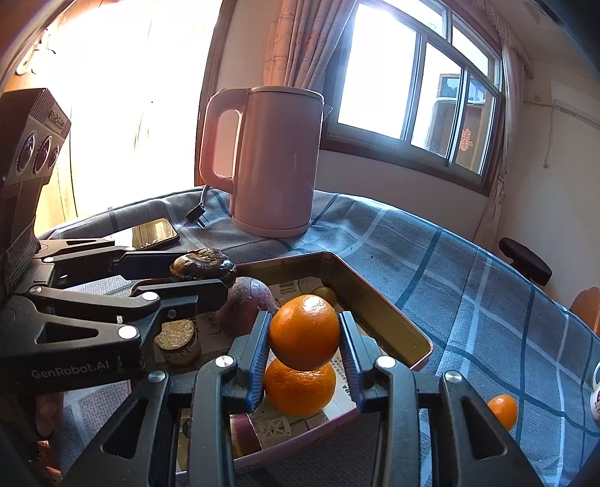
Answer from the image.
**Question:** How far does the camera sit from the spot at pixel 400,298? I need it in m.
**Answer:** 0.263 m

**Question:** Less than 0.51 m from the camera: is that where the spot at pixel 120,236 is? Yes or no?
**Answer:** yes

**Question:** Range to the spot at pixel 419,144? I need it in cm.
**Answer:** 127.8 cm

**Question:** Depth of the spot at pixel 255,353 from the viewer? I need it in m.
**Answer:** 0.085 m

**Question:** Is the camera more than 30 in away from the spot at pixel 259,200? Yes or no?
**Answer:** no

